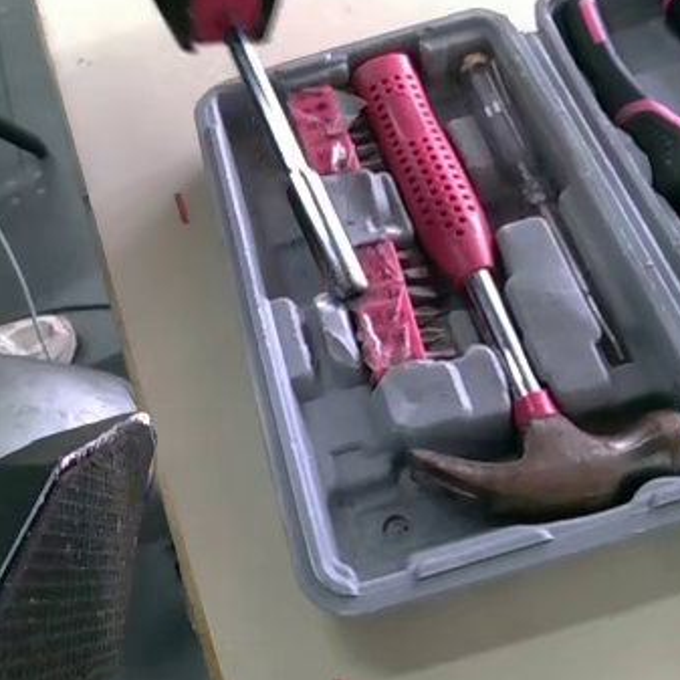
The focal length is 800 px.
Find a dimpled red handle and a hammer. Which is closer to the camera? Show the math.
Dimpled red handle: pixel (446, 214), depth ≈ 24.7 cm
Hammer: pixel (568, 471), depth ≈ 20.3 cm
Comparison: 20.3 < 24.7
Answer: hammer
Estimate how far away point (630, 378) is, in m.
0.221
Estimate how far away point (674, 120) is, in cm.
25.0
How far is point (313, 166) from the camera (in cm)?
26.6
